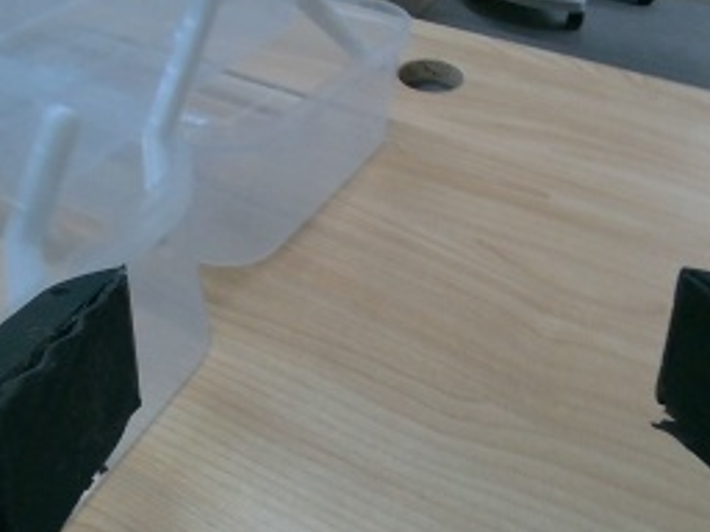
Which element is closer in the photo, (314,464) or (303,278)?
(314,464)

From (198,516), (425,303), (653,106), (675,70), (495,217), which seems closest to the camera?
(198,516)

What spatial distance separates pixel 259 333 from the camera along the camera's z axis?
11.19 inches

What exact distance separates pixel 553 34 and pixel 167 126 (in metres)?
1.870

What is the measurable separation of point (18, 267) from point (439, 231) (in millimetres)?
223

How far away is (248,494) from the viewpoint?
23.1 cm

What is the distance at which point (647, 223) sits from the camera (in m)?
0.349

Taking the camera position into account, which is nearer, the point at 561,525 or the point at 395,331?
the point at 561,525

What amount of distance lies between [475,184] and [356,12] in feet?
0.406

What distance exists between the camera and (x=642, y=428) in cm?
25.8

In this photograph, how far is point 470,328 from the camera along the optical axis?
291 millimetres

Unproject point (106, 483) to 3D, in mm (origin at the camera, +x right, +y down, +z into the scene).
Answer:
(-96, 84, 231)

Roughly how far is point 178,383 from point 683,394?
0.214 metres

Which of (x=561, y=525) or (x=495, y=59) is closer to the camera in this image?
(x=561, y=525)

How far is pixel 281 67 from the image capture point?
1.494ft

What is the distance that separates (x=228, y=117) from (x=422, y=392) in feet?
0.781

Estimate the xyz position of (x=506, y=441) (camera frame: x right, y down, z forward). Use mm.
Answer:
(62, 72, 251)

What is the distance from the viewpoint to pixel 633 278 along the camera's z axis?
0.319 metres

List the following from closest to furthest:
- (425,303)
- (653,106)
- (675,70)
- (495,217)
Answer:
1. (425,303)
2. (495,217)
3. (653,106)
4. (675,70)

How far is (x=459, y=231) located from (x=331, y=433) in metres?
0.143

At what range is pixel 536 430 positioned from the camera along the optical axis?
255 mm

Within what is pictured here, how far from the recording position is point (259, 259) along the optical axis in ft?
1.011

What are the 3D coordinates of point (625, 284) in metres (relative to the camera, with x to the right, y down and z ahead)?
(0.140, 0.009, 0.315)
